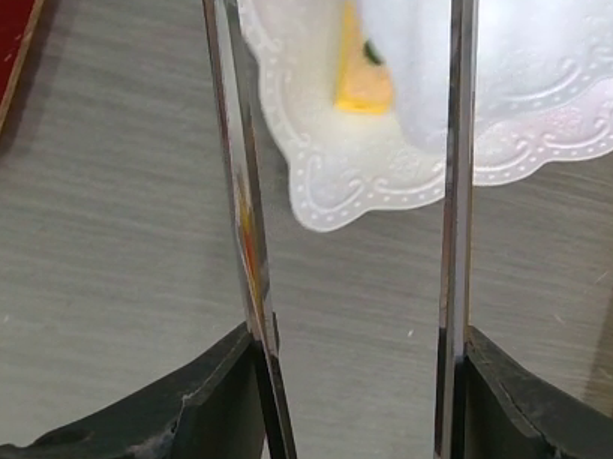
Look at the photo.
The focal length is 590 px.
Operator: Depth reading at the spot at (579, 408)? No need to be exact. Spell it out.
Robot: three inches
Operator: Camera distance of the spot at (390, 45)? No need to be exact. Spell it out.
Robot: eight inches
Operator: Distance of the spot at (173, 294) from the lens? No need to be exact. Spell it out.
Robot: thirteen inches
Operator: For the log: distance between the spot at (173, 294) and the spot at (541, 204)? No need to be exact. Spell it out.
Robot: nine inches
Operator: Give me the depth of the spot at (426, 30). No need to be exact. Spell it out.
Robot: eight inches
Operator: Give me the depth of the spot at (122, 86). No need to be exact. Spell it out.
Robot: thirteen inches
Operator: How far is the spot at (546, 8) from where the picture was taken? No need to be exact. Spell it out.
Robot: eight inches
